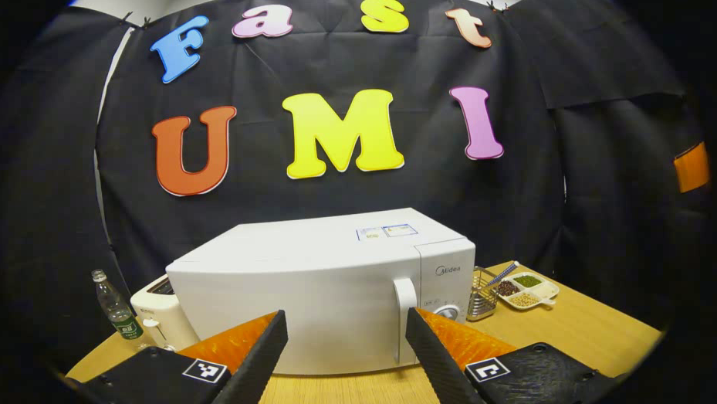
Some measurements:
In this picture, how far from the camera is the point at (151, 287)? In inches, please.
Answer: It's about 12 inches away.
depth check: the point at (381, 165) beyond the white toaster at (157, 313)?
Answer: yep
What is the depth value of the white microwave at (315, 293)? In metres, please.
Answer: The camera is 0.25 metres from the white microwave at (315, 293).
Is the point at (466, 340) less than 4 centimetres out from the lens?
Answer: nope
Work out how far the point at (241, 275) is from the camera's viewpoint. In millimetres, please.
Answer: 239 millimetres or so.
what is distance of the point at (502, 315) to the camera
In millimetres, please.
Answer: Roughly 382 millimetres from the viewpoint.
